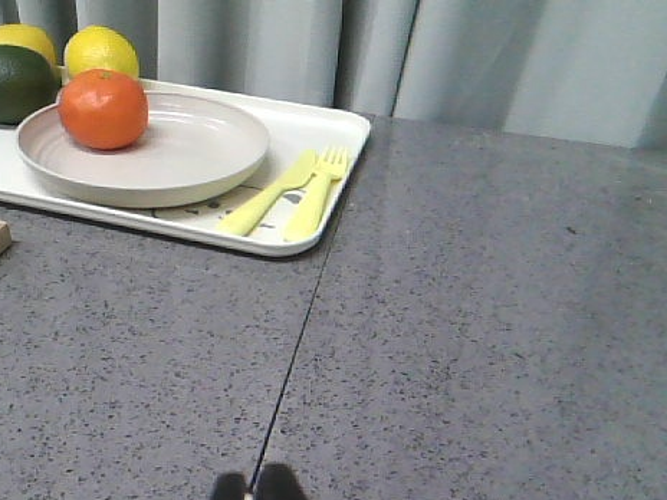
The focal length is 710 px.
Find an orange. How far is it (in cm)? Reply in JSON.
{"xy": [101, 104], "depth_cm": 55.6}
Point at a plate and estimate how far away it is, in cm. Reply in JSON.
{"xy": [200, 147], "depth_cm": 60.9}
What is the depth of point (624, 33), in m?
0.624
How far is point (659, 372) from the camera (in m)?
0.400
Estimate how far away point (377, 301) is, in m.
0.444
